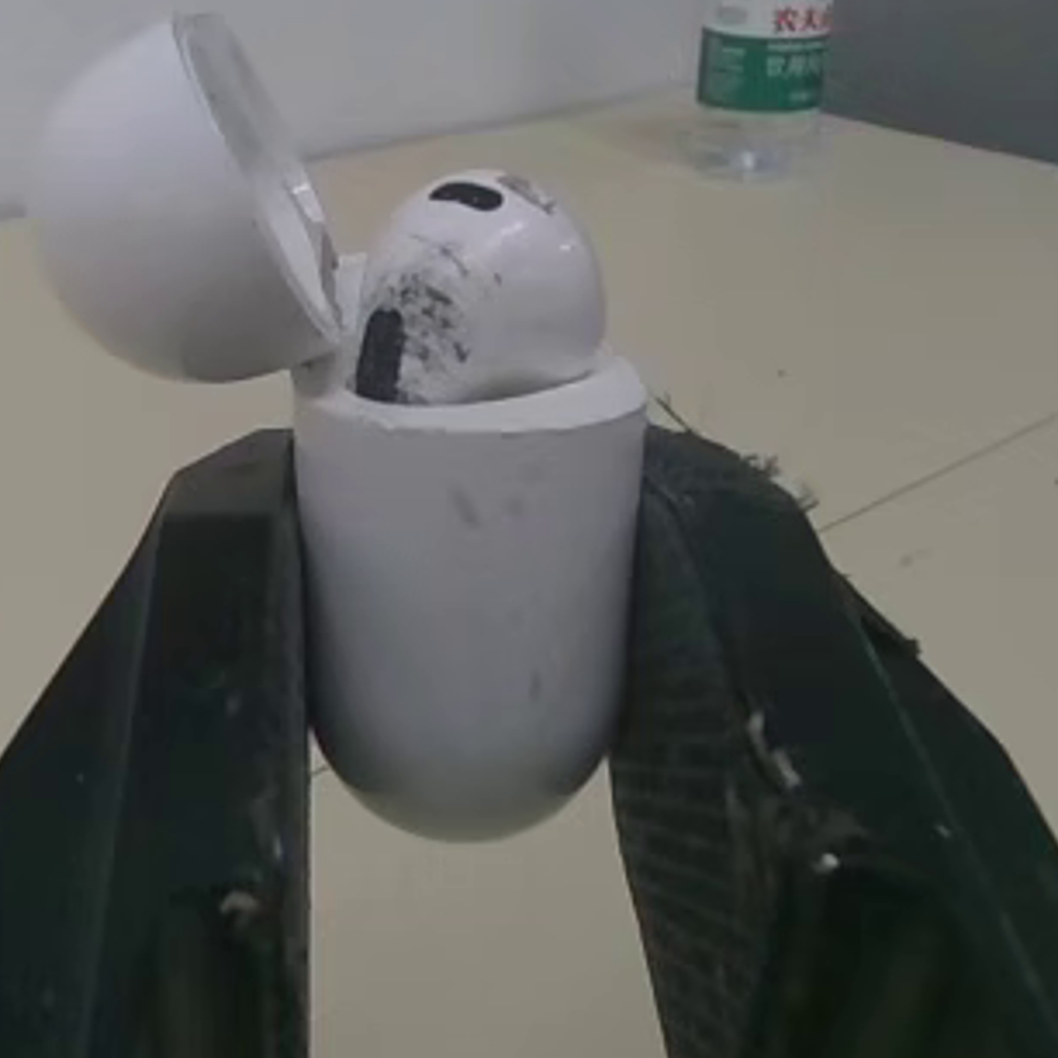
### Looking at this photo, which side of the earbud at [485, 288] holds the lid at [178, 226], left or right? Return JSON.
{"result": "left"}

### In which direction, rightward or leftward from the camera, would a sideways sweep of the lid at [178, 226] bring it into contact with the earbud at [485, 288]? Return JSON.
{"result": "rightward"}

